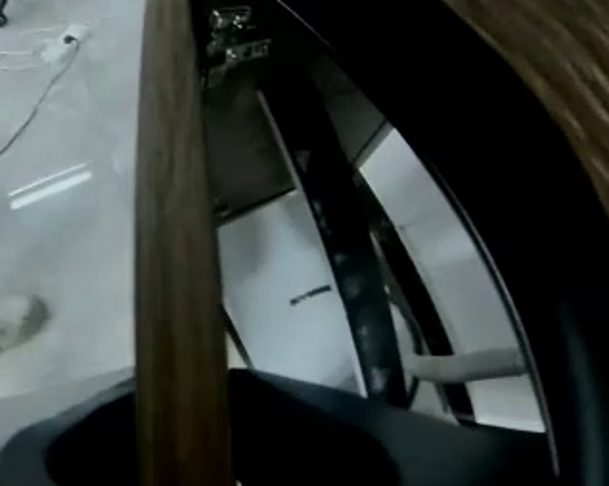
[request] Please tell me the depth of the spot at <60, 85> as seen from the camera.
[reply] 30.0 in.
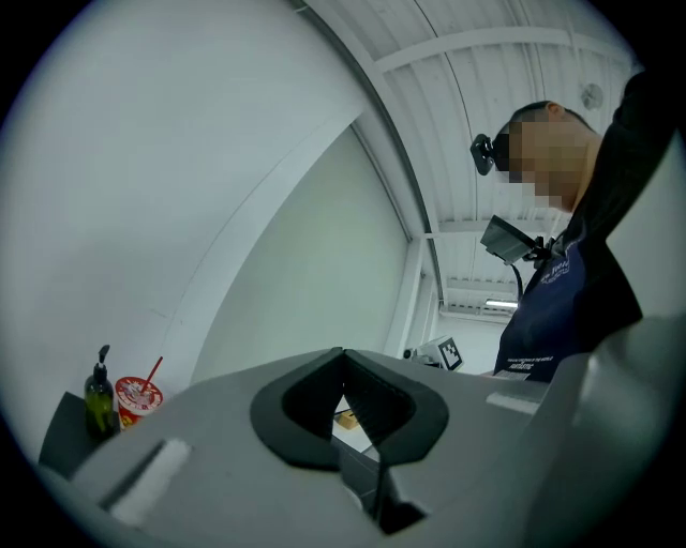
[request] Please tell me the depth of the spot at <279, 180> as seen from the camera.
[reply] 18.7 in.
